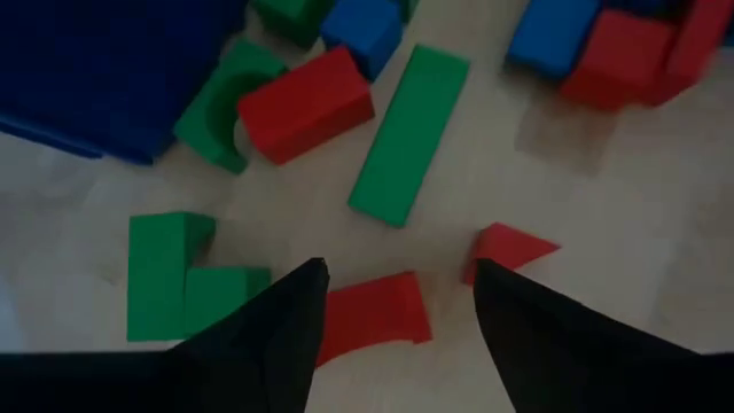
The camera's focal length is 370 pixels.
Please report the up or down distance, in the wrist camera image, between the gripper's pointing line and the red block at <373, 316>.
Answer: About 1.8 inches down.
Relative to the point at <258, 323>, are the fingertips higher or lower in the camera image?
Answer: In the camera image, the fingertips appear higher than the point at <258, 323>.
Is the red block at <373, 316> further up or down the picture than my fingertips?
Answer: In the picture, the red block at <373, 316> appears further down.
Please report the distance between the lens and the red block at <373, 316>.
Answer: About 6.6 inches from the camera.
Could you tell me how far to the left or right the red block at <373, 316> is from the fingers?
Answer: About 0.3 inches to the left.
